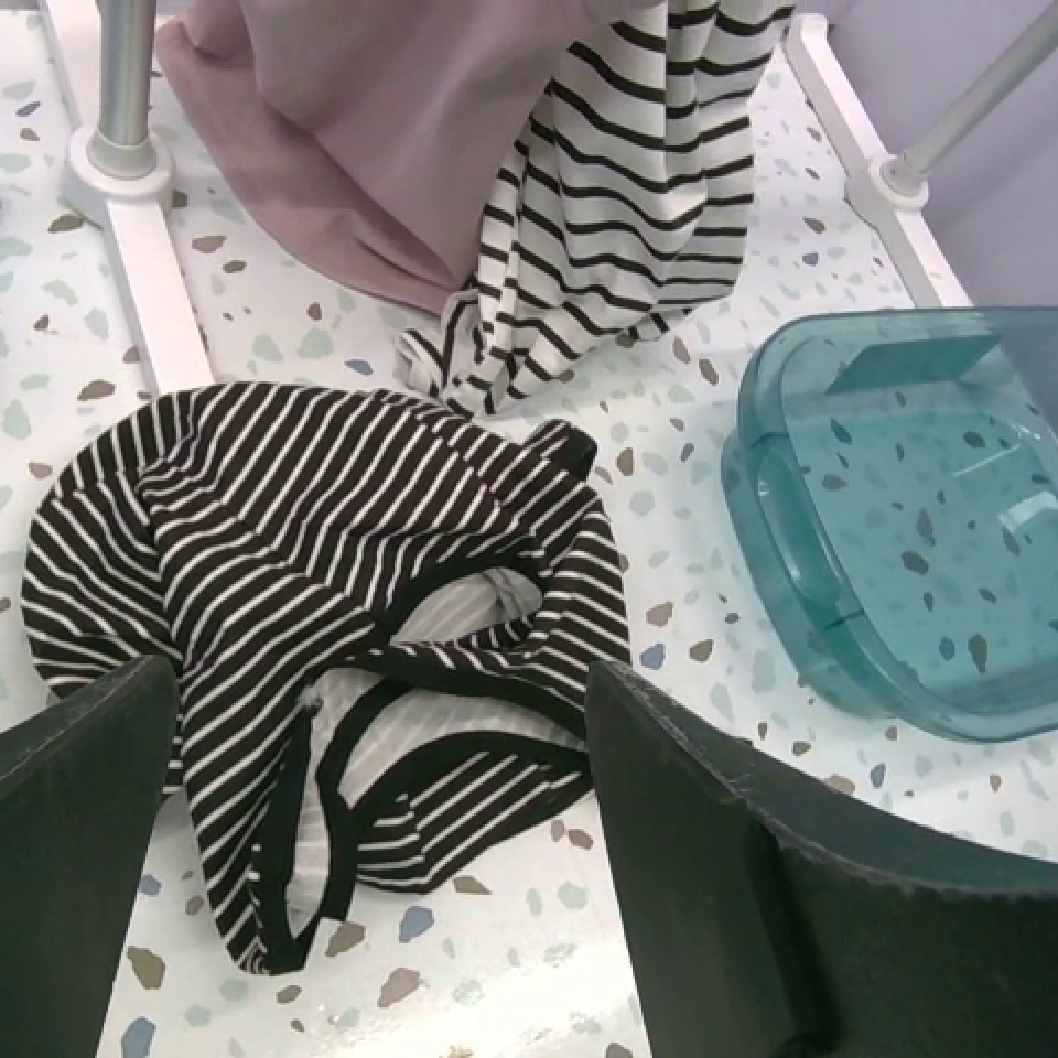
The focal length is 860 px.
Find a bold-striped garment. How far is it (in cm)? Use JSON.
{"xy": [375, 585], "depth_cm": 36.5}
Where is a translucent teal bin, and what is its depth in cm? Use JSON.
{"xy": [920, 468], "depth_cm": 59.5}
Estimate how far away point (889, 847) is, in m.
0.072
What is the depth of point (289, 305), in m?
0.493
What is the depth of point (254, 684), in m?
0.333
